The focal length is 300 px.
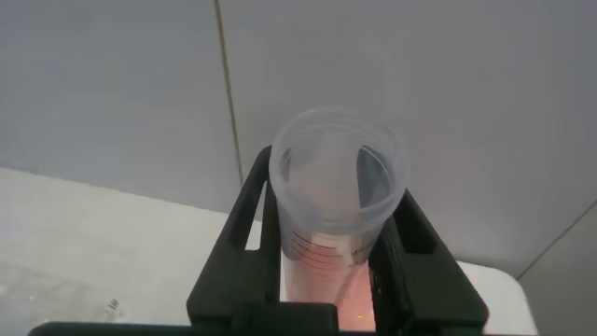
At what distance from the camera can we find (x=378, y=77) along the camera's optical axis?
285mm

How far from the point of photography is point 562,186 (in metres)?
0.314

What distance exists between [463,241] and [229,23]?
0.382 meters

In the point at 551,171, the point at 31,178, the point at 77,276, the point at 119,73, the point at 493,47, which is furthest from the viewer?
the point at 31,178

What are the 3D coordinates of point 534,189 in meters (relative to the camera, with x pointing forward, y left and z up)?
(0.324, -0.257, -0.019)

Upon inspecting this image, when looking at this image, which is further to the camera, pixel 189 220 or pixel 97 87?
pixel 189 220

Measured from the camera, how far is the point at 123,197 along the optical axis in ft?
1.619

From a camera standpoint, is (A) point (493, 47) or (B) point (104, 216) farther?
(B) point (104, 216)

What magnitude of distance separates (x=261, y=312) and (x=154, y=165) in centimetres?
42.8

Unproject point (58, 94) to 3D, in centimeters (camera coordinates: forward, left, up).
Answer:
(39.3, 31.3, 10.1)

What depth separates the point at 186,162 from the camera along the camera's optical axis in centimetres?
41.9

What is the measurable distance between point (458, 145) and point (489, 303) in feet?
0.732

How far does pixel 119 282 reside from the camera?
0.390 meters

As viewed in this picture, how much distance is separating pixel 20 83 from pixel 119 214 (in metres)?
0.217

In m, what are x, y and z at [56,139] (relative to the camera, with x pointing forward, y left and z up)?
(0.451, 0.361, 0.048)

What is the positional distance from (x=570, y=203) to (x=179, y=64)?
448 mm

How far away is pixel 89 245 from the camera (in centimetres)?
43.0

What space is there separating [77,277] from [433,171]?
18.30 inches

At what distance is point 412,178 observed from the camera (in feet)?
1.150

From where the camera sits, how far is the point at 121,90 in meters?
0.364

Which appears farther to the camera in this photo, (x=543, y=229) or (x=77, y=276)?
(x=77, y=276)

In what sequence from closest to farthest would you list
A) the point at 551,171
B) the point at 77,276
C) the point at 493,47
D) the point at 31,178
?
the point at 493,47 → the point at 551,171 → the point at 77,276 → the point at 31,178

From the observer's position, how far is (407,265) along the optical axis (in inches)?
2.90
